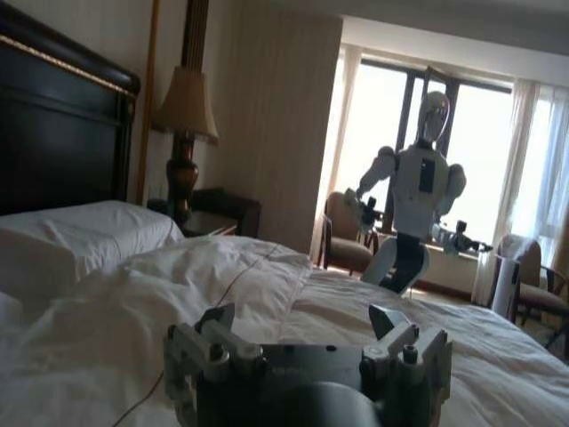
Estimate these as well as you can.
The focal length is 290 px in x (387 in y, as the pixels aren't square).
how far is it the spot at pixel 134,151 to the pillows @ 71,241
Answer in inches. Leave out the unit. 38.3
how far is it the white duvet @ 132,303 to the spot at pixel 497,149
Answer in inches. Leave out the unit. 194.5
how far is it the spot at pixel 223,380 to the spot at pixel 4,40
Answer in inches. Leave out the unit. 53.1
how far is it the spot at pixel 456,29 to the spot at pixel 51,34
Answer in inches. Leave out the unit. 131.9
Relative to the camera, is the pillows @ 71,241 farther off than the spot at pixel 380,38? No.
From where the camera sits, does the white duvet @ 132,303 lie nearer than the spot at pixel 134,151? Yes.
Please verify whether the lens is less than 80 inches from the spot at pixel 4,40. Yes.
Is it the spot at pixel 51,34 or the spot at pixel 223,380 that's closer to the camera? spot at pixel 223,380
